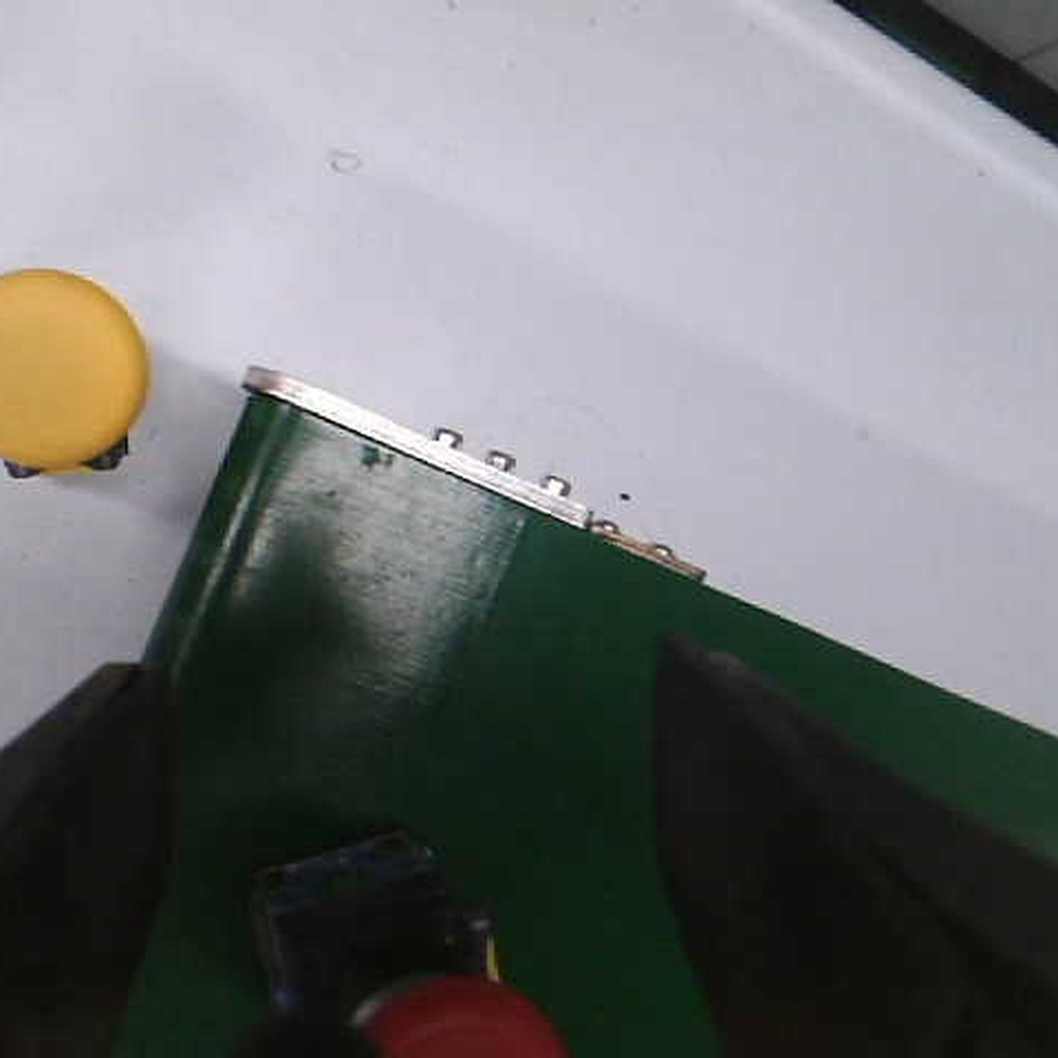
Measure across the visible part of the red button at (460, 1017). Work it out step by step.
Actual span ≈ 2.8 cm
Edge pixels: (373, 1017), (543, 1017)
Apparent span = 543 - 373 = 170 px
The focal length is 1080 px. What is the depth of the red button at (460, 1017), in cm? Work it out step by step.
Distance = focal length × actual span / apparent span = 1080 × 2.8 / 170 = 17.8 cm
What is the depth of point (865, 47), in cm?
33.8
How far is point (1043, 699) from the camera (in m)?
0.36
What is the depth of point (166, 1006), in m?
0.22
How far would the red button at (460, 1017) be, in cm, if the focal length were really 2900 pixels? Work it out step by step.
Distance = focal length × actual span / apparent span = 2900 × 2.8 / 170 = 47.8 cm
